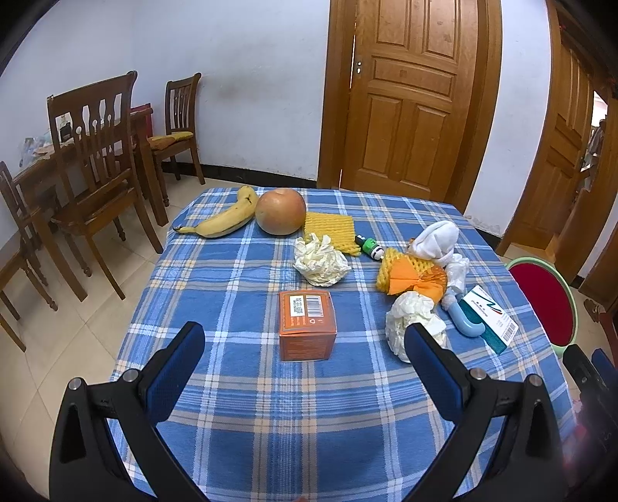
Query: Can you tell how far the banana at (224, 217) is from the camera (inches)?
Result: Approximately 12.5 in.
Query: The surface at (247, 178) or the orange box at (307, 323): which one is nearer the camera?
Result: The orange box at (307, 323), by the look of it.
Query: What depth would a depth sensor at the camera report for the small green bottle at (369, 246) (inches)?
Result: Looks like 12.2 in.
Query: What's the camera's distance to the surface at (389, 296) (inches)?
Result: The depth is 10.4 in.
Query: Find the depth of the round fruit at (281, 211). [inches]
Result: That's 11.9 in.
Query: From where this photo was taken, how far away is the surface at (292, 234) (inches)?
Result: About 13.5 in.
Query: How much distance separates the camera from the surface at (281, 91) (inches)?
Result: Depth: 48.0 in.
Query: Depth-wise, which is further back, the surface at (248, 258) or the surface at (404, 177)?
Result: That would be the surface at (404, 177).
